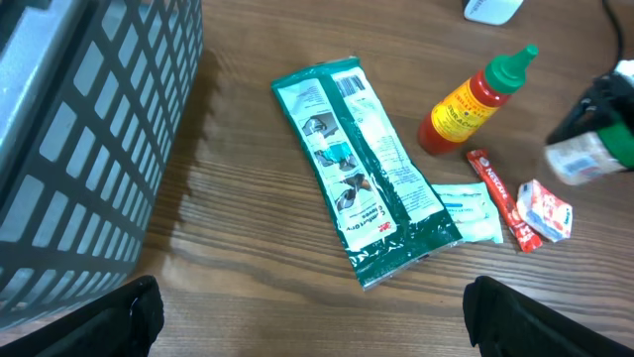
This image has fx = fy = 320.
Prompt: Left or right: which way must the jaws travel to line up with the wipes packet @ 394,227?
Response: Right.

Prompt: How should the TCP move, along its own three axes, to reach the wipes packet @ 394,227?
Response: 8.9 cm to the right / 14.3 cm down / 24.1 cm forward.

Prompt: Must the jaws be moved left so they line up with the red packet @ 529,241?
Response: No.

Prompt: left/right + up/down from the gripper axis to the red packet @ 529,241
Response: 28.3 cm to the right / 19.1 cm down.

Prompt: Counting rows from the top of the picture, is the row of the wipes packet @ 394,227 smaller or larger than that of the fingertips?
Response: Smaller.

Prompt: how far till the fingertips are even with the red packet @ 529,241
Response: 27.7 cm.

